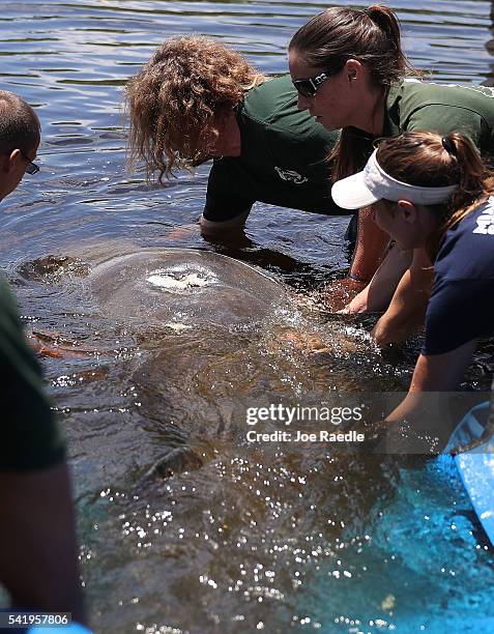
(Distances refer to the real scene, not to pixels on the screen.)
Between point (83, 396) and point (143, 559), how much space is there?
104cm

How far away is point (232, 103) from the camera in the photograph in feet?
15.1

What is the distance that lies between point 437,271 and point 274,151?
1914 mm

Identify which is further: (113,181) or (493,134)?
(113,181)

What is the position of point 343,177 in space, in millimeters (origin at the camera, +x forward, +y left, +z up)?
(4277, -444, 642)

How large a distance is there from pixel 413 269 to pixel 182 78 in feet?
5.12

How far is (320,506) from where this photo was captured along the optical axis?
2.98 meters

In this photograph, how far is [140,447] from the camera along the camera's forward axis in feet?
10.6

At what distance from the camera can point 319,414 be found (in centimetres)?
355

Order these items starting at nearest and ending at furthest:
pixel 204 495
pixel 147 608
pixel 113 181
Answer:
pixel 147 608 → pixel 204 495 → pixel 113 181

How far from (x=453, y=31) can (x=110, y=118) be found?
462cm

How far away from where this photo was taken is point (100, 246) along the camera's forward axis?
557 cm

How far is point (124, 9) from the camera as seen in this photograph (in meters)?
10.7

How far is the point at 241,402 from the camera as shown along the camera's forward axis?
142 inches

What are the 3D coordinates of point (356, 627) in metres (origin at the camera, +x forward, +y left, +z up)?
(2.47, -0.29, -0.82)

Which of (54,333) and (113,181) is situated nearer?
(54,333)

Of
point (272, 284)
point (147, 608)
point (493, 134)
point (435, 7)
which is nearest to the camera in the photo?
point (147, 608)

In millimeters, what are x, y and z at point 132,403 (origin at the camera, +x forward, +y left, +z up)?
(3541, 438, -330)

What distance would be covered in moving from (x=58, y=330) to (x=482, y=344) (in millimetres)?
1920

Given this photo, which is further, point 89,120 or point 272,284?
point 89,120

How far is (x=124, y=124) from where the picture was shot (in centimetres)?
733

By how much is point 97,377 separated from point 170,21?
7.54 m

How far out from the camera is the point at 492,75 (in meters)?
8.93
